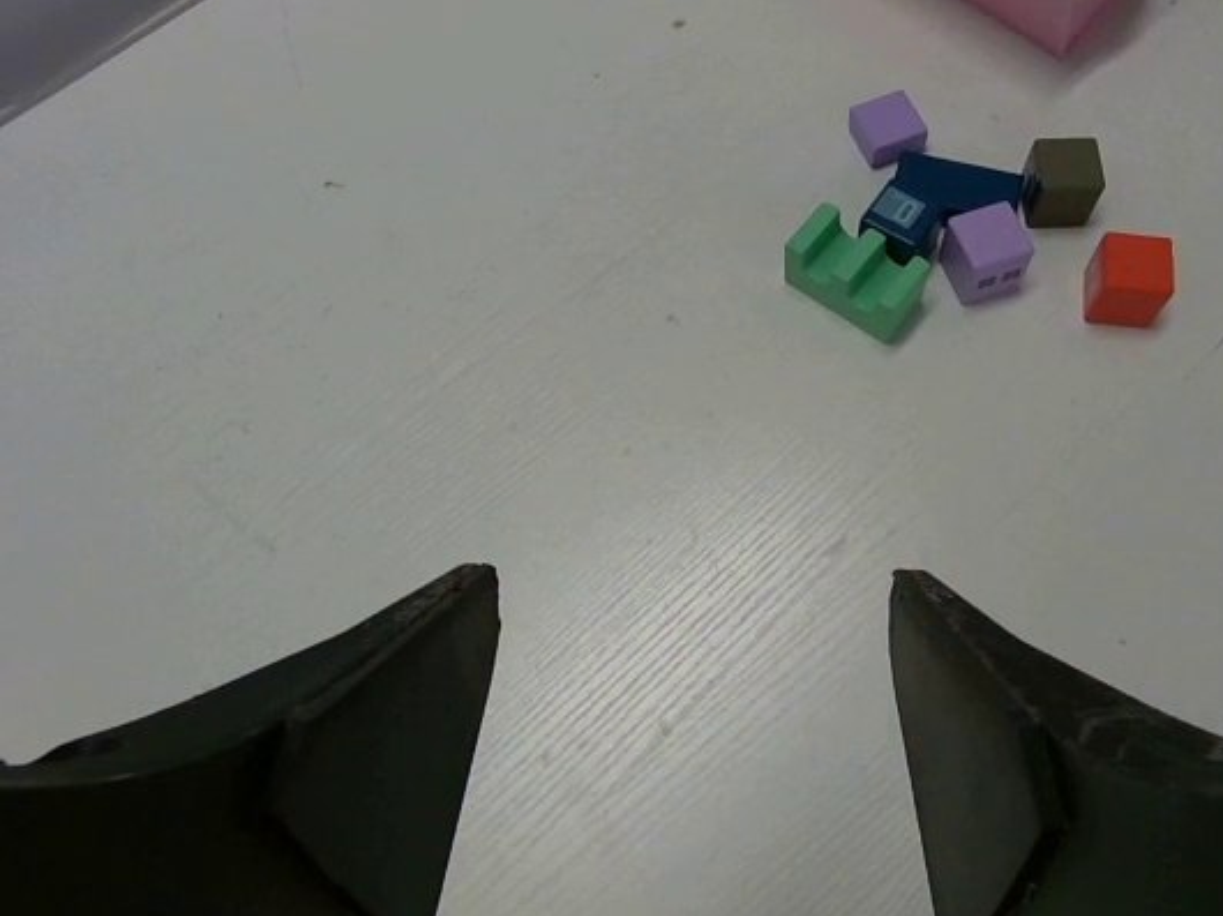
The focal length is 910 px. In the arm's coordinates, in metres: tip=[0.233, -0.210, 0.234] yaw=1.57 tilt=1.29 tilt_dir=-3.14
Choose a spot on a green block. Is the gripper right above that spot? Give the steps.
Green block: at (843, 271)
Going straight down, the gripper lands at: (722, 753)
Offset right in the picture ≈ 0.054 m
Offset up in the picture ≈ 0.202 m
Picture right, in the arm's axes = (cos(yaw), sin(yaw)) = (cos(1.57), sin(1.57)) = (0.001, 1.000)
Picture up, in the arm's axes = (-sin(yaw), cos(yaw)) = (-1.000, 0.001)
Move = offset right × picture right + offset up × picture up = 0.054 × (0.001, 1.000) + 0.202 × (-1.000, 0.001) = (-0.202, 0.054) m
Goal = tip + move = (0.233, -0.210) + (-0.202, 0.054) = (0.031, -0.156) m
Distance to move = √((-0.202)² + 0.054²) = 0.209 m
Lined up (within 0.02 m)? 0.209 ≥ 0.02, so no
